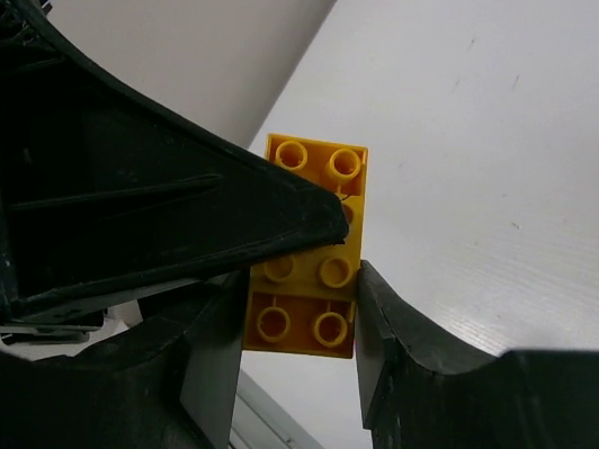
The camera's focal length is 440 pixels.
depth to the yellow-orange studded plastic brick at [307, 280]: 128 mm
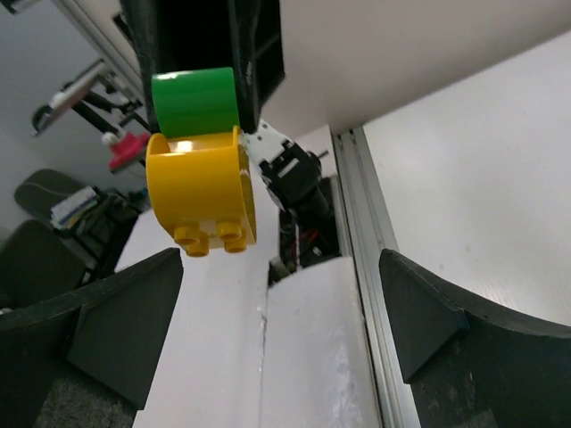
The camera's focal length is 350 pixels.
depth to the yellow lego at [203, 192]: 122 mm
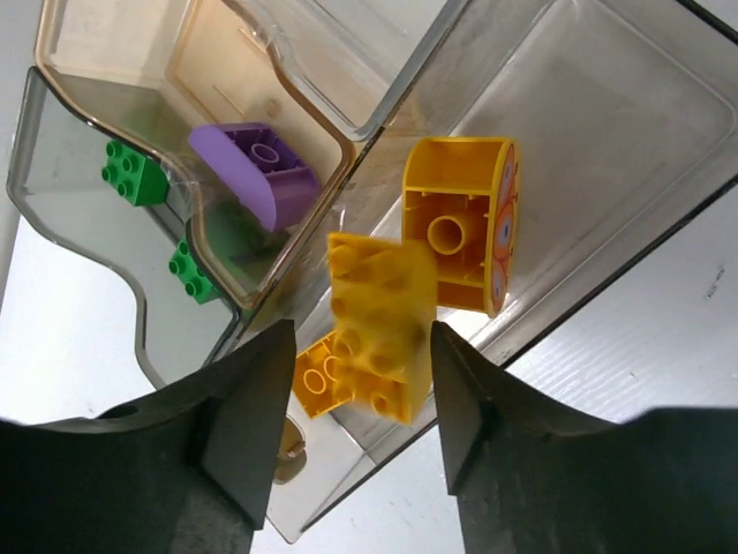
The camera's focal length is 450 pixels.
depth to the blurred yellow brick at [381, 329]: 142 mm
